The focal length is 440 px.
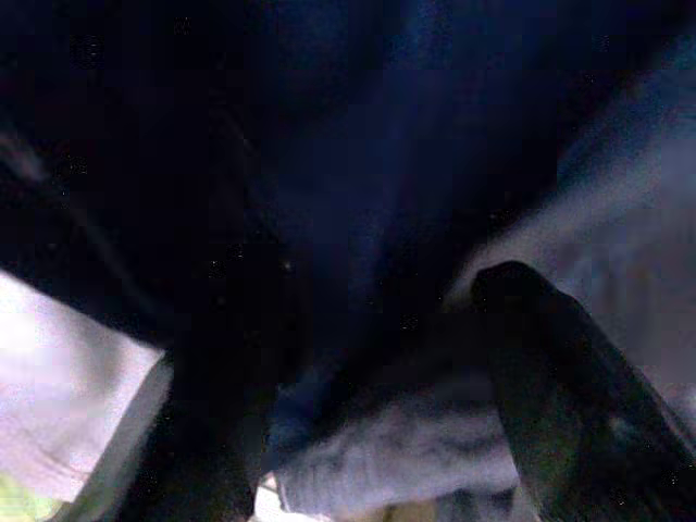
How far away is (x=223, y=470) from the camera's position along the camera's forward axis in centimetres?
6.2

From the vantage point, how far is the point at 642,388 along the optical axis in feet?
0.198

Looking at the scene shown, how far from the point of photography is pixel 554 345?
67mm

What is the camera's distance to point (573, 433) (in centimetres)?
6.1

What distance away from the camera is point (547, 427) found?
67 mm

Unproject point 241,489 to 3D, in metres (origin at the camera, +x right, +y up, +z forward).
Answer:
(-0.016, -0.036, 0.067)

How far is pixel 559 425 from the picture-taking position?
6.3 centimetres

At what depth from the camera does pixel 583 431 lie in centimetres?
5.9

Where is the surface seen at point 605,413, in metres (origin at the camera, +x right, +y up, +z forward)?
(0.034, -0.021, 0.058)

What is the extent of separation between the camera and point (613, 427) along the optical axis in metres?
0.056

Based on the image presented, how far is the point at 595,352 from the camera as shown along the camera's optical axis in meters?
0.064
